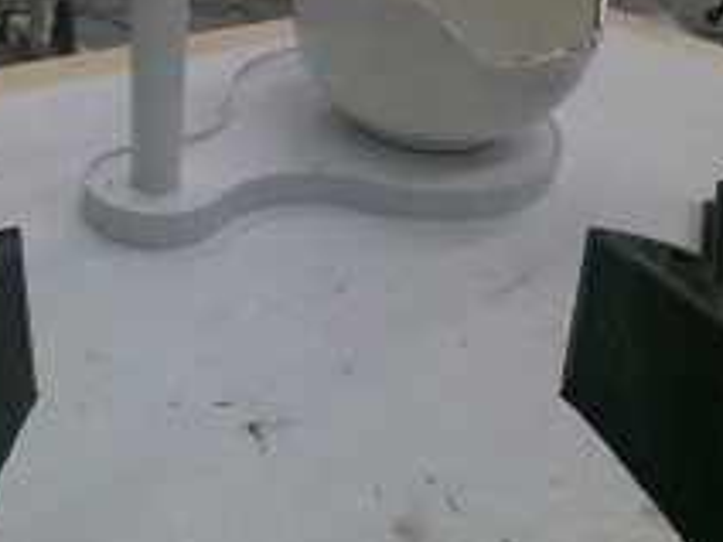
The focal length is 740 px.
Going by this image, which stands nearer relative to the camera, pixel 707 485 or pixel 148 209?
pixel 707 485

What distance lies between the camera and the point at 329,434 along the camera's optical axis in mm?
224

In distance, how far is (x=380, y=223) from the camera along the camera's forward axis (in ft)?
1.063

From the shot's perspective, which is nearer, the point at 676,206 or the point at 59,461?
the point at 59,461

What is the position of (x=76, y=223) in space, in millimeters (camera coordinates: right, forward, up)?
(-114, 283, 19)

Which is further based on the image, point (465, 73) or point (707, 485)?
point (465, 73)

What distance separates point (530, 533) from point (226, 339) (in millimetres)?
109

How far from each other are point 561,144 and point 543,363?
15.6 centimetres

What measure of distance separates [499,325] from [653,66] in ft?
1.151

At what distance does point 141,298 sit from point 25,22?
206.6 cm

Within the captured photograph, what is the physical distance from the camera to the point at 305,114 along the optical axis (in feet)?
1.205

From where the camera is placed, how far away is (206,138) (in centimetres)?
33.1

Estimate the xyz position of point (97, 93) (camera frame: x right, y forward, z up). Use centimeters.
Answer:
(-14.1, 37.7, 9.5)

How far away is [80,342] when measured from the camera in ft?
0.763

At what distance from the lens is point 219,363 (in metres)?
0.238

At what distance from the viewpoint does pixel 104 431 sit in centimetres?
20.7

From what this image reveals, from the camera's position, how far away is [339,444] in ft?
0.729
